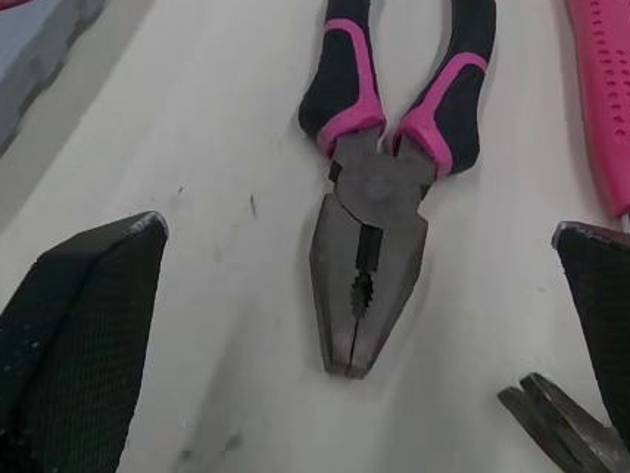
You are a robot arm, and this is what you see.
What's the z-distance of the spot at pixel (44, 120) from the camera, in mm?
Approx. 159 millimeters.

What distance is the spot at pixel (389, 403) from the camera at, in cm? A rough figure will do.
Approx. 14 centimeters.

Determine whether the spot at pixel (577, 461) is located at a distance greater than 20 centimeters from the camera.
No.

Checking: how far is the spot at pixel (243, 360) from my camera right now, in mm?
Approx. 138 millimeters.

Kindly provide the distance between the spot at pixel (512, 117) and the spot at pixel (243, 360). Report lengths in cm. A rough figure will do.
Approx. 12 centimeters.

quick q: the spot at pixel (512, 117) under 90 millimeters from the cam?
No.

